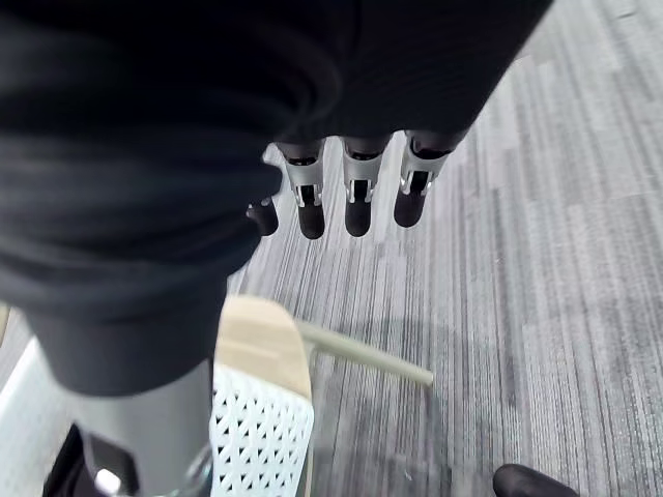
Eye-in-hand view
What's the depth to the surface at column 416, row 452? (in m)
about 0.612 metres

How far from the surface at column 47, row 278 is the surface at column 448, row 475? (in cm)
about 69.0 centimetres

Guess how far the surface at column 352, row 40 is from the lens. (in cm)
about 5.9 centimetres

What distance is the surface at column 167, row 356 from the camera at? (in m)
about 0.083 metres

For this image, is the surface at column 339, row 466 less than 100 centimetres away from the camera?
yes

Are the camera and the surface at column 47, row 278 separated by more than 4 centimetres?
yes

